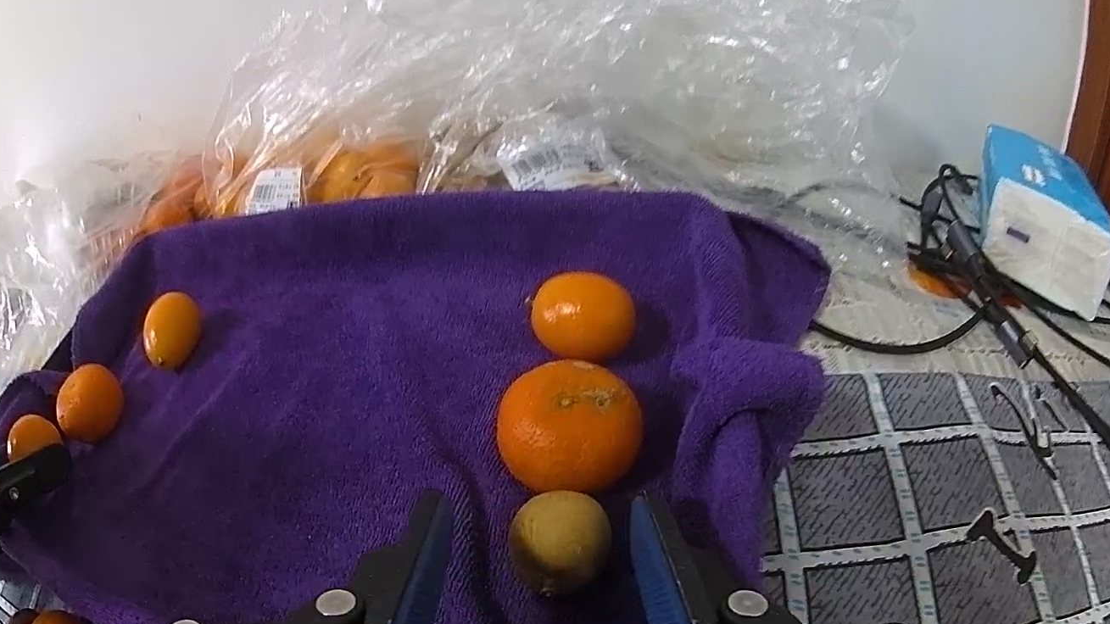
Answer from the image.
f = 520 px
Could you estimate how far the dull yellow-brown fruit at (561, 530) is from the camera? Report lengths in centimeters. 12.0 centimeters from the camera.
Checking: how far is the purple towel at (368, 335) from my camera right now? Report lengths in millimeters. It's roughly 211 millimeters from the lens.
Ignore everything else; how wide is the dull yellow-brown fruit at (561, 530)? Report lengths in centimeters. Just about 2.5 centimeters.
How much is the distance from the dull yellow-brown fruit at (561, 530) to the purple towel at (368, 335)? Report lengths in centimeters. Approximately 13.0 centimeters.
